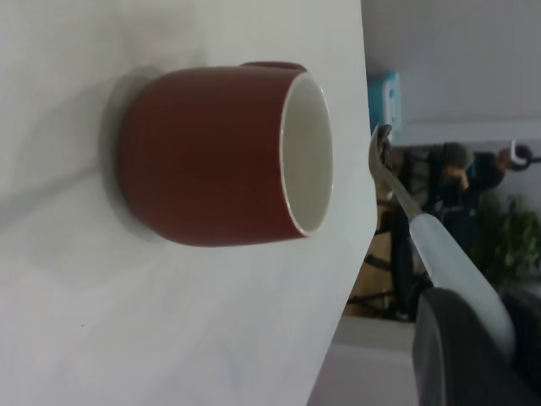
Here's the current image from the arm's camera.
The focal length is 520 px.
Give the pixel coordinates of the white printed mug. I don't see any white printed mug in this image.
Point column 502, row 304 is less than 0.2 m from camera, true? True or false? true
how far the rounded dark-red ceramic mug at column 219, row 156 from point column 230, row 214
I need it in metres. around 0.026 m
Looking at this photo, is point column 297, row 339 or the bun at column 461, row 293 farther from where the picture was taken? I don't see any bun in this image.
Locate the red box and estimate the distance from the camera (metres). I'd need a view that shows the red box, and this one doesn't.
